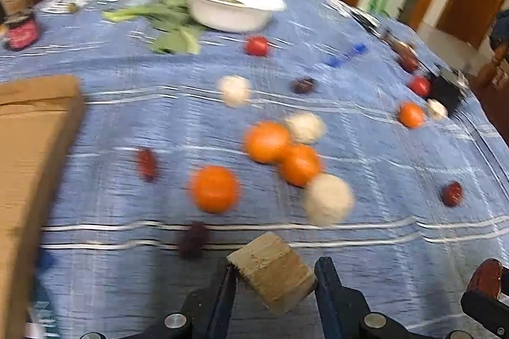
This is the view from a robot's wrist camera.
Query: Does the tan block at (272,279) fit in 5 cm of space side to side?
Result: yes
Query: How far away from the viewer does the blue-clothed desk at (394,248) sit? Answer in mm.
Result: Close to 216 mm.
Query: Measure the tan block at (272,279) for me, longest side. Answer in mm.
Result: It's 30 mm long.
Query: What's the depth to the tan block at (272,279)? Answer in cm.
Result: Depth: 10.1 cm.
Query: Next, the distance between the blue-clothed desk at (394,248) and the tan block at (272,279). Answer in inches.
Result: About 5.9 in, straight-line.
